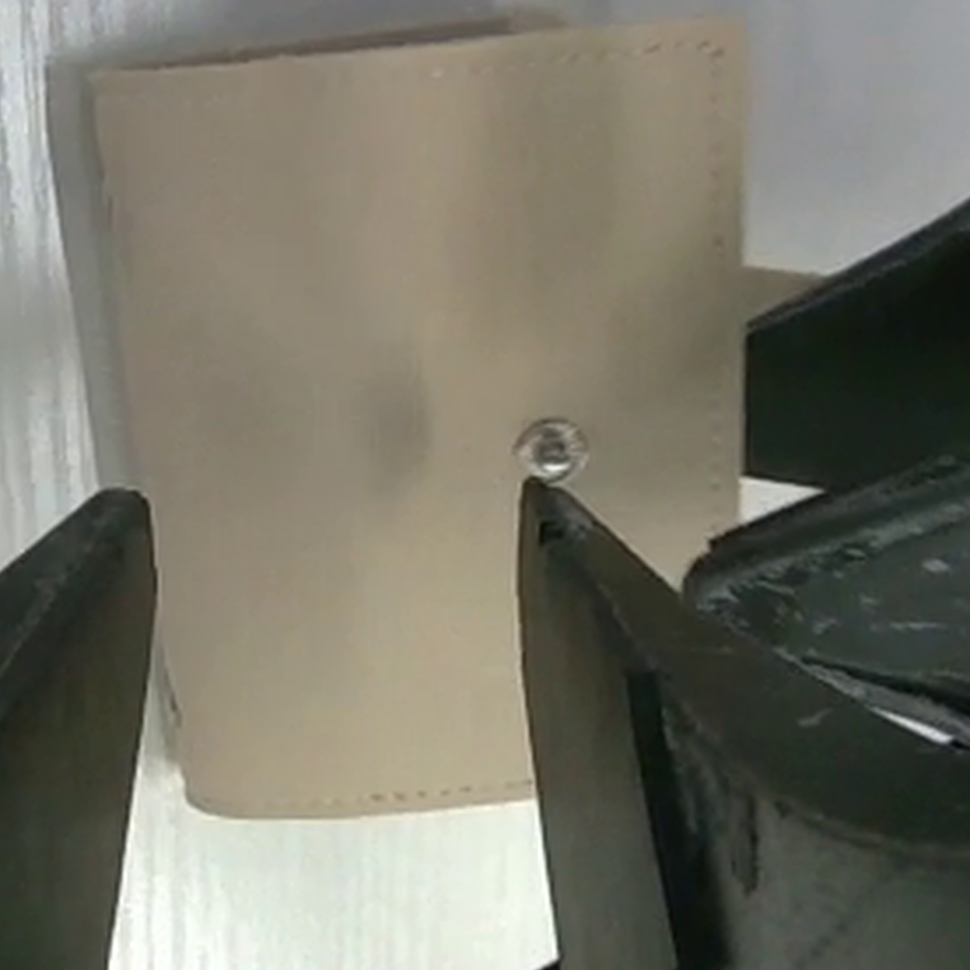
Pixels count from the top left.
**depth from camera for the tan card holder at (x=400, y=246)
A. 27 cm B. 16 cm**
B

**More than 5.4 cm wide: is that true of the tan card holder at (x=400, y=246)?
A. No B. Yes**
B

